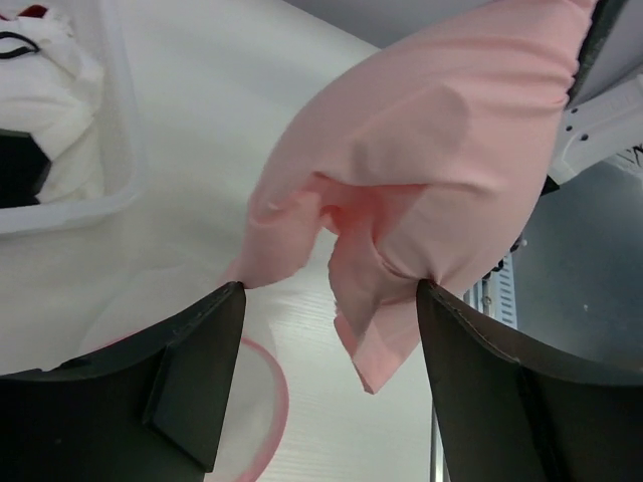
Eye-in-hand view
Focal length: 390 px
viewer distance to pixel (463, 319): 10 centimetres
depth gap pixel (282, 316) vs pixel (352, 116): 29 centimetres
pixel (75, 349) vs pixel (556, 297) nearer: pixel (75, 349)
depth at pixel (561, 146): 41 centimetres
